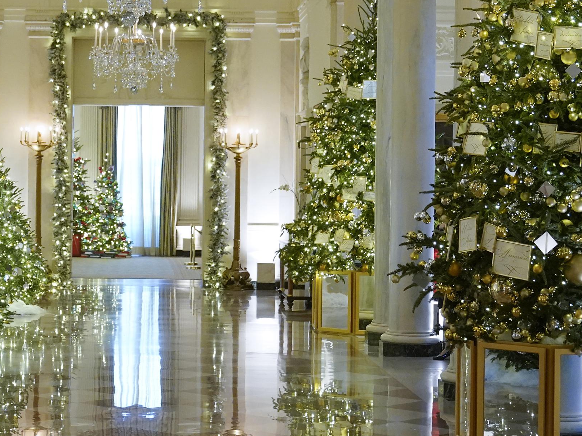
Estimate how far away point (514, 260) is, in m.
5.87
